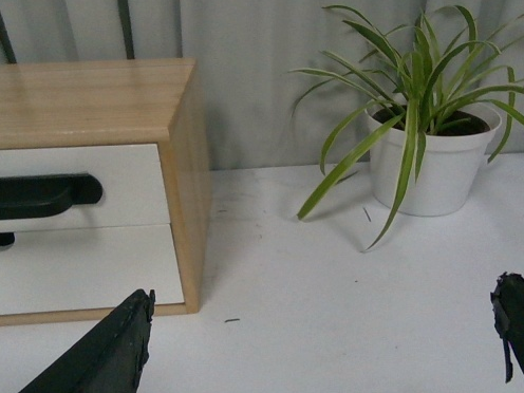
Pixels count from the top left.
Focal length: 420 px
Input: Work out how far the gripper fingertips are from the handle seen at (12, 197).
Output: 33.0 centimeters.
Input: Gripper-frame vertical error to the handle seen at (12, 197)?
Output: Down 10.3 centimeters.
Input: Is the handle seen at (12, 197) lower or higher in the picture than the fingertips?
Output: Higher.
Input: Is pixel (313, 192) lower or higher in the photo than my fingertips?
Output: Higher.
